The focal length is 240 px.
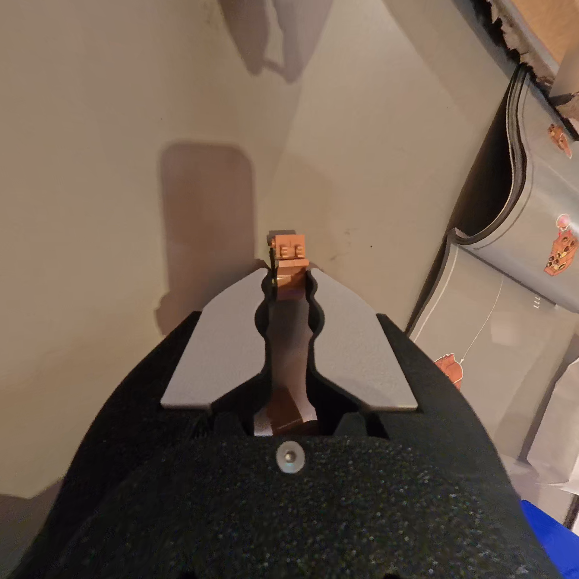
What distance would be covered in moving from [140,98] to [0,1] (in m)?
0.060

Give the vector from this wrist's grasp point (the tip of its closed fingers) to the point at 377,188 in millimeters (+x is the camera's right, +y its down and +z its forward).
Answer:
(58, -56, 14)

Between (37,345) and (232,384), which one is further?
(37,345)

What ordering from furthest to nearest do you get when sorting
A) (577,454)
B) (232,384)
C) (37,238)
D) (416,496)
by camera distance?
1. (577,454)
2. (37,238)
3. (232,384)
4. (416,496)

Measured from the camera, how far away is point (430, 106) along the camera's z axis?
0.161 m

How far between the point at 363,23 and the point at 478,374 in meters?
0.255

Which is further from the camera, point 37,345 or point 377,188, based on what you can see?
point 377,188

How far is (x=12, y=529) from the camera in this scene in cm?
12.8

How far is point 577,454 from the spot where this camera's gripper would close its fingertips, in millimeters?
272

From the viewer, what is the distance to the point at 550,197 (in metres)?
0.147

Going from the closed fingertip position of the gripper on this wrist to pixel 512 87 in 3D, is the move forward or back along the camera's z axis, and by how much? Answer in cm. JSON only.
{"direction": "forward", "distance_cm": 2.7}

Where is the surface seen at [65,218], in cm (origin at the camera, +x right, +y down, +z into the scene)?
(-11.0, -3.5, 11.9)

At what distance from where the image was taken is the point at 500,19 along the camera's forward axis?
0.166 metres

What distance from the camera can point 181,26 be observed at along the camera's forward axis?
122mm

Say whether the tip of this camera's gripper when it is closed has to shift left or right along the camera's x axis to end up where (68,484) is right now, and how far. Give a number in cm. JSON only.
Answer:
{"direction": "left", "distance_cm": 4.4}

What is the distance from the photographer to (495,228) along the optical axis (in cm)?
14.4

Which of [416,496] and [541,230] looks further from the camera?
[541,230]

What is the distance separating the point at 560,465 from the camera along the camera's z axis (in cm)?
19.8

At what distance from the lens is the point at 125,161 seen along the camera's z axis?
0.403 feet

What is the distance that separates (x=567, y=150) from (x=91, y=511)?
1.031 ft

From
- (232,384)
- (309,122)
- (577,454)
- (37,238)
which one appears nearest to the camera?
(232,384)

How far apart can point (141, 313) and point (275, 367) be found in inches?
3.29

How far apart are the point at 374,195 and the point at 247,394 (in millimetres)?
145

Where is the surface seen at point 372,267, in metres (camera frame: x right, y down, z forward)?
(0.056, -0.015, 0.164)

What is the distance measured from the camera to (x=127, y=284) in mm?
129

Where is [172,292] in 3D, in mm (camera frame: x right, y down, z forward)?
(-65, 2, 135)
